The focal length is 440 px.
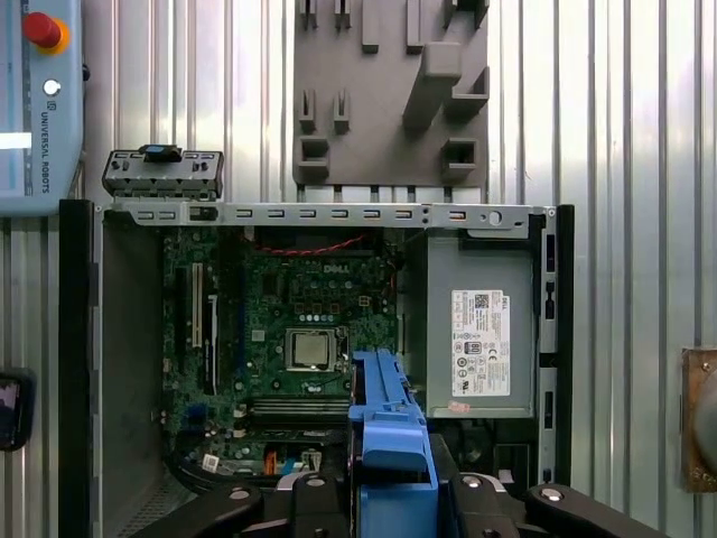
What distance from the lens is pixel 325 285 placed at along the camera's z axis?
1.508ft

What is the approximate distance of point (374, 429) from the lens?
128mm

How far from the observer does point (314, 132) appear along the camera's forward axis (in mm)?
468

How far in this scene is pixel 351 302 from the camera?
1.510 feet

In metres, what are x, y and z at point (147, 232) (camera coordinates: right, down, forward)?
(-0.201, -0.040, 0.418)

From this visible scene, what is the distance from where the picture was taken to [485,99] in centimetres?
43.4

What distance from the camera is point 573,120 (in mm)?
484

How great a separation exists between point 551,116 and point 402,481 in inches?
18.61

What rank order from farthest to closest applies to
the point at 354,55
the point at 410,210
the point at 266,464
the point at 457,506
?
1. the point at 354,55
2. the point at 266,464
3. the point at 410,210
4. the point at 457,506

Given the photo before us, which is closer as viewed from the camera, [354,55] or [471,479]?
[471,479]

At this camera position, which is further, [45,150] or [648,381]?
[648,381]

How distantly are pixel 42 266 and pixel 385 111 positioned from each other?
15.95 inches

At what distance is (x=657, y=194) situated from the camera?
1.594 ft

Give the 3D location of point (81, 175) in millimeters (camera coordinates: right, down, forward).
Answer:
(-300, -107, 473)

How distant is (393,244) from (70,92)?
1.159 feet

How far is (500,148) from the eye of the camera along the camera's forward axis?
1.583ft

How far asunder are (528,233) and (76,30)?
18.42 inches

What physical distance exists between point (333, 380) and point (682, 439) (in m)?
0.395

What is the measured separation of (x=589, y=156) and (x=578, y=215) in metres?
0.067

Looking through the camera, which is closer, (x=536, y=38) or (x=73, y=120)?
(x=73, y=120)

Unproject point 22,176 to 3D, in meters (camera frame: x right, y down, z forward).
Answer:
(-0.334, -0.097, 0.435)

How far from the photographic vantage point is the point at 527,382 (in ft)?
1.058

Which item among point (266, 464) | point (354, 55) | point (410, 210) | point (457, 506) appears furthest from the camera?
point (354, 55)
